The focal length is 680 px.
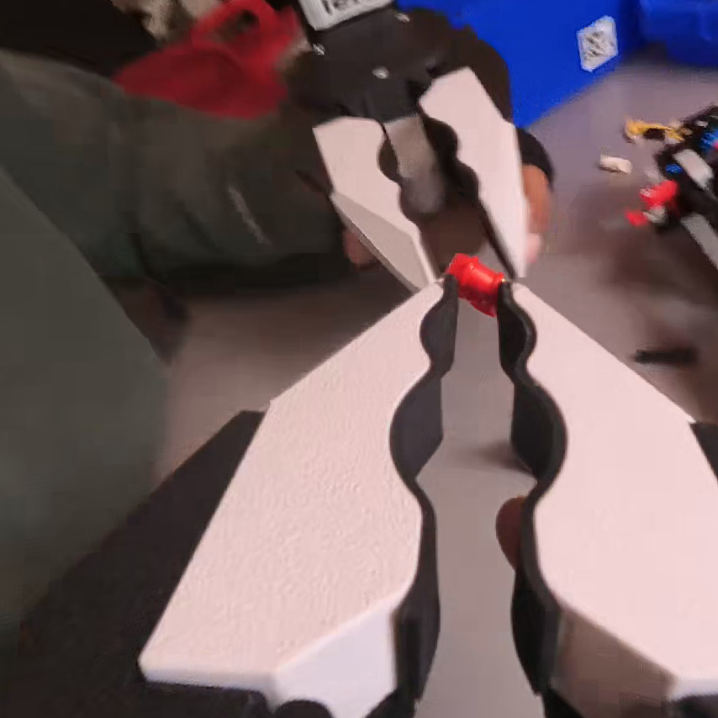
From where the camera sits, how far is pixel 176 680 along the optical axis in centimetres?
6.8

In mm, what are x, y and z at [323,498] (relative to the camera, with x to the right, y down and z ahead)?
(-3, 17, 84)

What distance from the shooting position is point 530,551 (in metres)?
0.074

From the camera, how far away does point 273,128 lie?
425 millimetres

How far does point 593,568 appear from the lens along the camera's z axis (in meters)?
0.070

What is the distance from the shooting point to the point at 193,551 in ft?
0.263

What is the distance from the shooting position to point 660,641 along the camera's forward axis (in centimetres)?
6.2

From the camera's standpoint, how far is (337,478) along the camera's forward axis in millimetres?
87

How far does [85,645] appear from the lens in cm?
7.2

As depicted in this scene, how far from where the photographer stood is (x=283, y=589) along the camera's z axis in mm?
74
